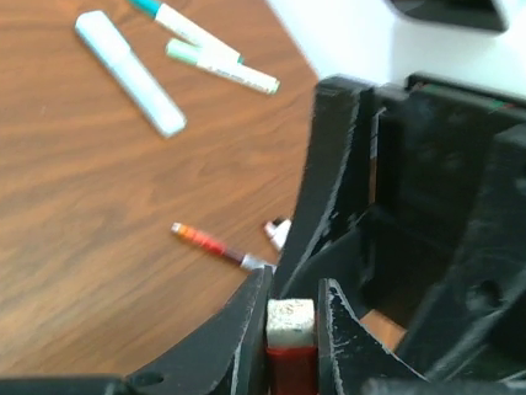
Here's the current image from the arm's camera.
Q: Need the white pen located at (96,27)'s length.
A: 119 mm.
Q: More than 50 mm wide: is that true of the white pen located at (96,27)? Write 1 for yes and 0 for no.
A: 0
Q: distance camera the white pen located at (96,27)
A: 386 mm.
